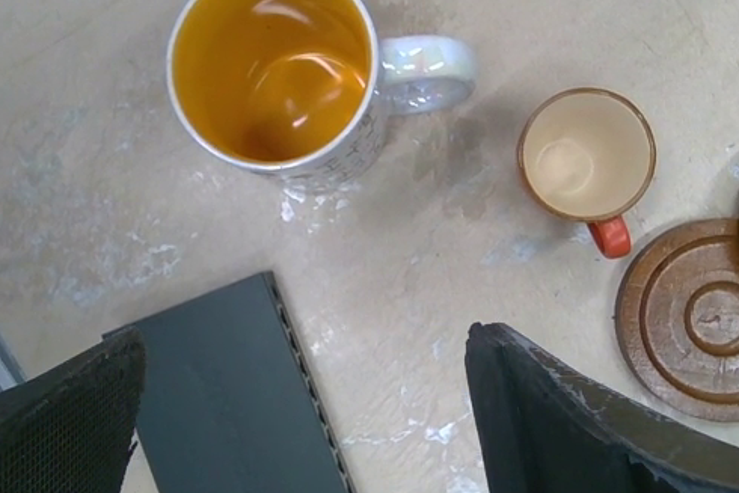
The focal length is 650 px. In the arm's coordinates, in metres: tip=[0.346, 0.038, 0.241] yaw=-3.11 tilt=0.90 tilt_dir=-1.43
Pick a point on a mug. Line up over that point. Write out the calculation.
Mug: at (587, 143)
Going straight down, the gripper lands at: (385, 300)
Error right in the picture: about 0.102 m
Error up in the picture: about 0.078 m
Picture right, in the arm's axes = (cos(yaw), sin(yaw)) = (cos(-3.11), sin(-3.11)) = (-1.000, -0.032)
Picture up, in the arm's axes = (-sin(yaw), cos(yaw)) = (0.032, -1.000)
Move = error right * picture right + error up * picture up = 0.102 * (-1.000, -0.032) + 0.078 * (0.032, -1.000) = (-0.100, -0.081) m
Target = tip + move = (0.346, 0.038) + (-0.100, -0.081) = (0.246, -0.043) m
Distance to move = sqrt((-0.100)^2 + (-0.081)^2) = 0.129 m
Lined up already (within 0.02 m)? 0.129 >= 0.02, so no
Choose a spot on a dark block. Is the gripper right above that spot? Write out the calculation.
Dark block: at (240, 448)
Going straight down, the gripper lands at: (385, 300)
Error right in the picture: about -0.077 m
Error up in the picture: about -0.081 m
Picture right, in the arm's axes = (cos(yaw), sin(yaw)) = (cos(-3.11), sin(-3.11)) = (-1.000, -0.032)
Picture up, in the arm's axes = (-sin(yaw), cos(yaw)) = (0.032, -1.000)
Move = error right * picture right + error up * picture up = -0.077 * (-1.000, -0.032) + (-0.081) * (0.032, -1.000) = (0.074, 0.083) m
Target = tip + move = (0.346, 0.038) + (0.074, 0.083) = (0.420, 0.121) m
Distance to move = sqrt(0.074^2 + 0.083^2) = 0.111 m
Lined up (within 0.02 m)? 0.111 >= 0.02, so no
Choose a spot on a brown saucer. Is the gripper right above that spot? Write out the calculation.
Brown saucer: at (724, 355)
Going straight down, the gripper lands at: (385, 300)
Error right in the picture: about 0.183 m
Error up in the picture: about -0.028 m
Picture right, in the arm's axes = (cos(yaw), sin(yaw)) = (cos(-3.11), sin(-3.11)) = (-1.000, -0.032)
Picture up, in the arm's axes = (-sin(yaw), cos(yaw)) = (0.032, -1.000)
Move = error right * picture right + error up * picture up = 0.183 * (-1.000, -0.032) + (-0.028) * (0.032, -1.000) = (-0.184, 0.022) m
Target = tip + move = (0.346, 0.038) + (-0.184, 0.022) = (0.162, 0.060) m
Distance to move = sqrt((-0.184)^2 + 0.022^2) = 0.185 m
Lined up (within 0.02 m)? 0.185 >= 0.02, so no
